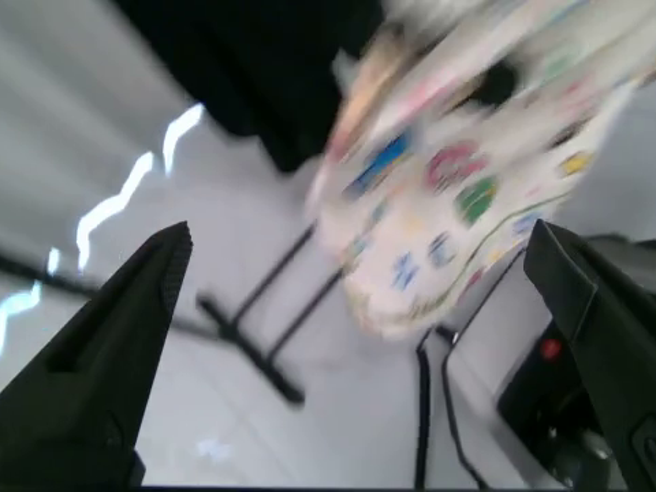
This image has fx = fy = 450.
Please estimate how far the spot at pixel x=427, y=387 lies from the spot at pixel x=67, y=67. In centimeters, please.

The distance is about 110.7 cm.

Under 40 cm from the camera, the spot at pixel x=427, y=387? (yes/no)

no

depth from camera for the spot at pixel x=331, y=100
In centimeters, please.

70.7 cm or so.

Compute the norm of the vector from the spot at pixel x=287, y=305 to the spot at pixel x=274, y=280. In centimeters, please.

approx 7.8 cm

What distance is there between the spot at pixel x=331, y=100 and the spot at pixel x=299, y=137? In centimeters, please.

10.4 cm or so.

Where along the depth axis is the spot at pixel x=331, y=53, counting from the camera? In centimeters, please.

Somewhere near 62.2 cm.

